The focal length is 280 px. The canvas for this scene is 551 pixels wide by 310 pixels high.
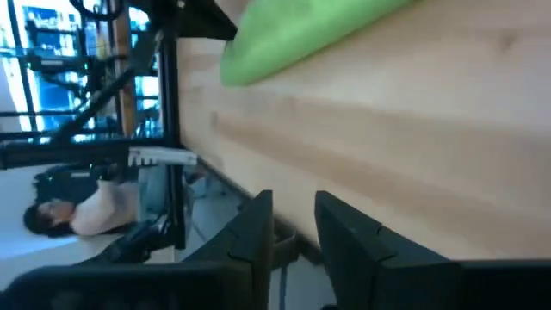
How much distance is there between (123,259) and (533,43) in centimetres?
70.6

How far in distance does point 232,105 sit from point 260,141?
3.26 inches

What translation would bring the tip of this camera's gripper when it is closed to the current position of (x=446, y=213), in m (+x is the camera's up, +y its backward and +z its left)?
(-0.019, -0.068, -0.099)

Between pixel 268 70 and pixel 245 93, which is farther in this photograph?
pixel 245 93

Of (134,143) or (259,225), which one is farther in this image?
(134,143)

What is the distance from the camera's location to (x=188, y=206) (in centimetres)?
64.8

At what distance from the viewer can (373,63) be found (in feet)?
0.674

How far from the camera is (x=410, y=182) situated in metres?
0.194

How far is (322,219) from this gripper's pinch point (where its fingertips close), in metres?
0.014

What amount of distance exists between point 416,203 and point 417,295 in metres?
0.163

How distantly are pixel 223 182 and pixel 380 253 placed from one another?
0.406 meters

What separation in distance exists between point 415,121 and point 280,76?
0.508 ft

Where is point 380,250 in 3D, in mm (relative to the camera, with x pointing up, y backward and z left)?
(-21, -63, -24)

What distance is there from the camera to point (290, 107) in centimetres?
29.0

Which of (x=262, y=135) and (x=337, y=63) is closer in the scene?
(x=337, y=63)

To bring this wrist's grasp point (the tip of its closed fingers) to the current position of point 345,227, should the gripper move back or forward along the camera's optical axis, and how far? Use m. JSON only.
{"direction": "back", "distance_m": 0.033}

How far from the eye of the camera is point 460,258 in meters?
0.173

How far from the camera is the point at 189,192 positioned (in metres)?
0.626

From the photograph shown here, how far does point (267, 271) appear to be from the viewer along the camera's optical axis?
0.086 m

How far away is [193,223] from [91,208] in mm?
1156

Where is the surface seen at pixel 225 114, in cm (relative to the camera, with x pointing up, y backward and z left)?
(6.2, -41.9, 7.3)

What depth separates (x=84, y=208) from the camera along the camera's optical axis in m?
1.487

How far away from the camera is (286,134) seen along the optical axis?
30.2 cm

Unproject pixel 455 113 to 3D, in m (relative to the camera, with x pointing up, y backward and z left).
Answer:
(0.025, -0.165, -0.108)

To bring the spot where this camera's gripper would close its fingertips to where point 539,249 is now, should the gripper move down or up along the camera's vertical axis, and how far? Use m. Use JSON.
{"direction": "down", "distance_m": 0.030}

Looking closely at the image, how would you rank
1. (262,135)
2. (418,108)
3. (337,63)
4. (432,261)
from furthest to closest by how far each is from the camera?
(262,135) > (337,63) > (418,108) > (432,261)

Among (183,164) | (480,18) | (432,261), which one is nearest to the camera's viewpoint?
(432,261)
